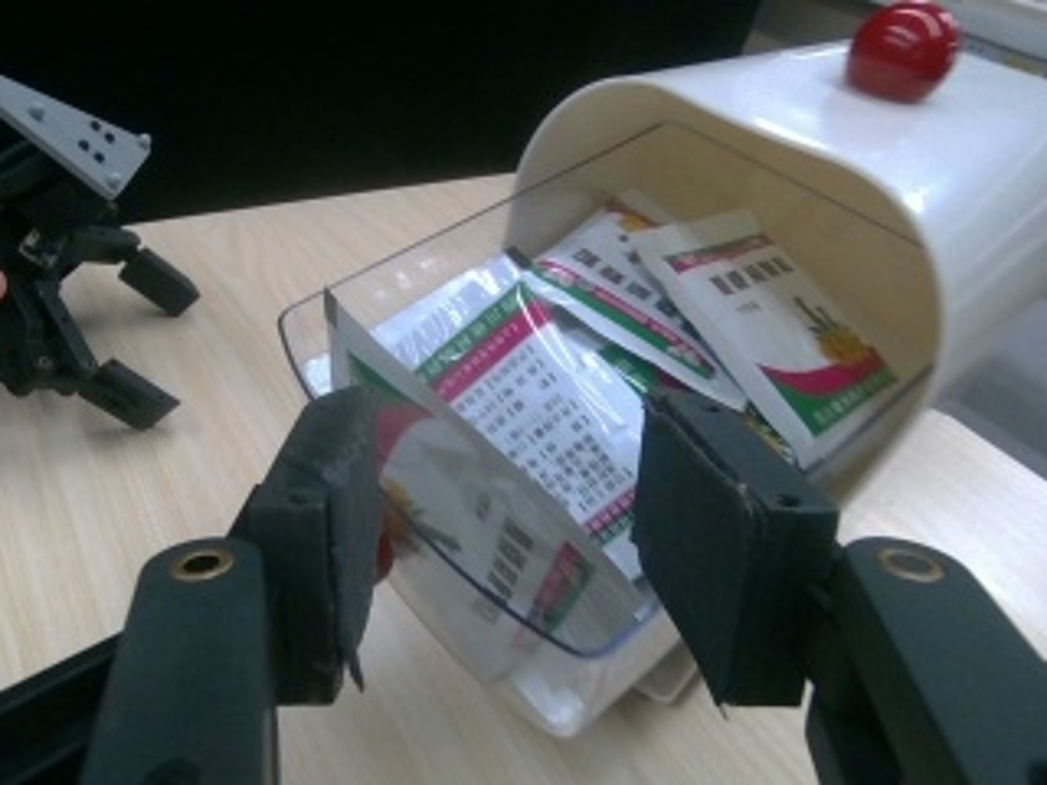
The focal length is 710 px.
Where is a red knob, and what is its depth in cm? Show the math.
Pixel: (901, 47)
Edges: (856, 38), (954, 62)
Size in the image = sqrt((954 - 856)^2 + (62 - 38)^2) = 101 px
True size ≈ 2.5 cm
Depth = focal length * true size / size in the image = 710 * 2.5 / 101 = 17.6 cm
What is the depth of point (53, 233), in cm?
31.0
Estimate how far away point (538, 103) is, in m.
1.12
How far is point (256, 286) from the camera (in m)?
0.45
